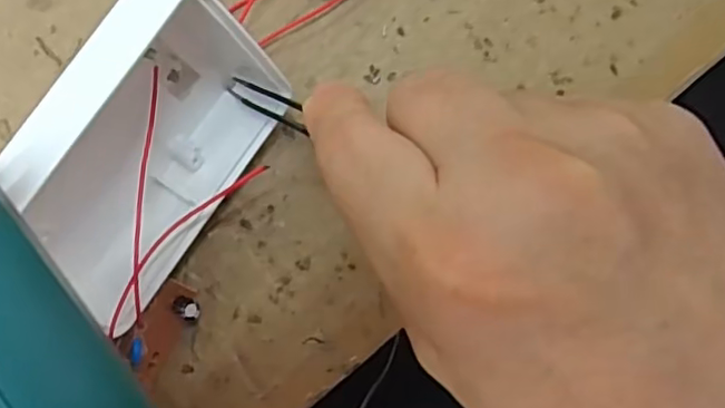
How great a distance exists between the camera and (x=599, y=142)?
135 mm

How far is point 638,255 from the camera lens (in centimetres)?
13.0

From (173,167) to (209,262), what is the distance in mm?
32

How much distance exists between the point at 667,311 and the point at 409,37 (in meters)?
0.121

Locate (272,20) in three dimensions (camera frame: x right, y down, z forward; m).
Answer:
(-0.029, -0.059, 0.212)

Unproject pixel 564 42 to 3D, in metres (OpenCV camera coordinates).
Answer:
(0.064, -0.052, 0.225)

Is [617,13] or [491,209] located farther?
[617,13]

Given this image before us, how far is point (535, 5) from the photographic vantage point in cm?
22.4

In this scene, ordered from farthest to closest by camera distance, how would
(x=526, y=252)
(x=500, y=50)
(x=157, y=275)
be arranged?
(x=500, y=50) > (x=157, y=275) > (x=526, y=252)

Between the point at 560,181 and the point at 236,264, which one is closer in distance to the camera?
the point at 560,181

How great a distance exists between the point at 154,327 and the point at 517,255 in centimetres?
12.0

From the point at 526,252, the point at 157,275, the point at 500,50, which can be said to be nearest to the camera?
the point at 526,252

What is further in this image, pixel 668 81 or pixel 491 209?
pixel 668 81

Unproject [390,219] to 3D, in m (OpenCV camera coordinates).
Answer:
(0.005, 0.003, 0.134)

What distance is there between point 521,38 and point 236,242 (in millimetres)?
112

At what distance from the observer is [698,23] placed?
232 mm

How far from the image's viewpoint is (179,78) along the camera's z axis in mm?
196

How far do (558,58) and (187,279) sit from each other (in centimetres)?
13.8

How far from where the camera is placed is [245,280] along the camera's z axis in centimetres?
20.9

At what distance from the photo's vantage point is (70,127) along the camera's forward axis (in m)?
0.151

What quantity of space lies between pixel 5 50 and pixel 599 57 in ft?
0.629

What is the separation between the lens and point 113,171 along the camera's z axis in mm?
190

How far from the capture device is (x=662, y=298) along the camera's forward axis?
0.130 metres
